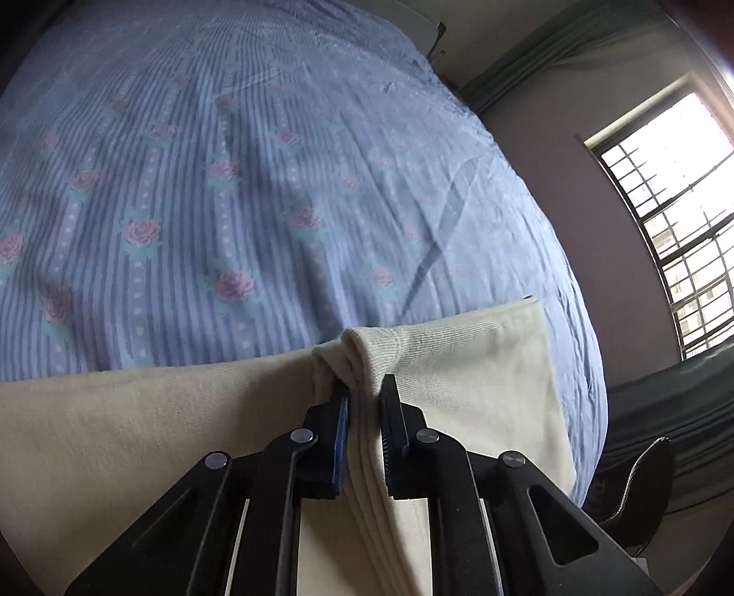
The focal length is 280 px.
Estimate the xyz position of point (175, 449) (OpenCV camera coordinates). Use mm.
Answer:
(-74, 55, 83)

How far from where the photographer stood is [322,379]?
0.393ft

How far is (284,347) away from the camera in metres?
0.141

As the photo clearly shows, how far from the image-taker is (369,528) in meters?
0.105

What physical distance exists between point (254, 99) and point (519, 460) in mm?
307

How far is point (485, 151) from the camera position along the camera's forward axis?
0.608 meters

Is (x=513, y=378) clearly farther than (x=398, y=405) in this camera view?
Yes

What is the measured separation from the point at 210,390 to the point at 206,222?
0.096 meters

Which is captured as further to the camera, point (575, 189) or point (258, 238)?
point (575, 189)

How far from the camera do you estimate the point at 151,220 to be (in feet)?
0.390

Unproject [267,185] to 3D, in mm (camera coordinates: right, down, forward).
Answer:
(-65, -84, 168)

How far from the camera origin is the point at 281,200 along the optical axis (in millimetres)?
171

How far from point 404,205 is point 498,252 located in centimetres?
18.2

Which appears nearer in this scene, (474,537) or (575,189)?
(474,537)

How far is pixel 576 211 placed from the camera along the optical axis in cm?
123.3

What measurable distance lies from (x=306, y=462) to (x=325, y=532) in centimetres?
7.5

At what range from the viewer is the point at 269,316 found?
0.466ft
